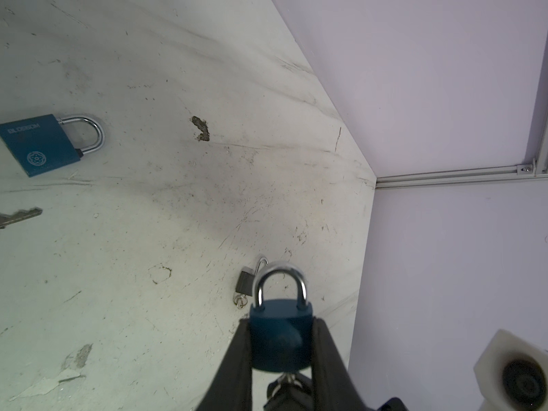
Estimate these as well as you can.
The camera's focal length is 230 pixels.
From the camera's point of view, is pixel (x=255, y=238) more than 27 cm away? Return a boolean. true
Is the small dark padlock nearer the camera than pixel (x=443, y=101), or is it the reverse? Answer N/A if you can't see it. the small dark padlock
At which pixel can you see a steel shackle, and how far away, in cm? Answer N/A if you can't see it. (x=301, y=290), 9 cm
